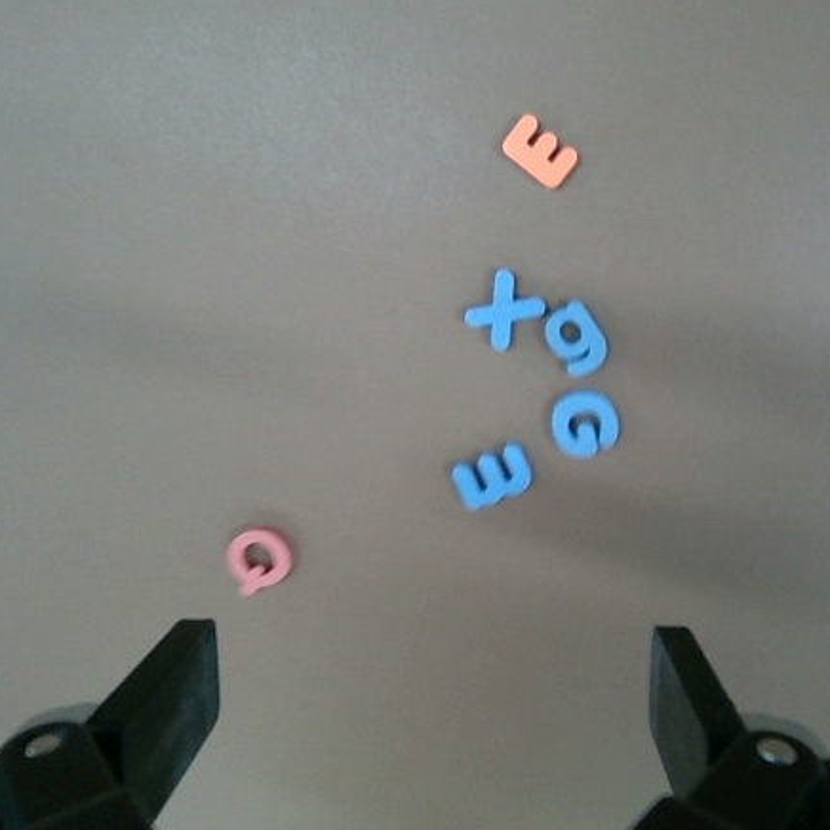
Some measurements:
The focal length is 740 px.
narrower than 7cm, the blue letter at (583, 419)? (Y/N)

Y

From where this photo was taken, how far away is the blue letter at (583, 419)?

36.6cm

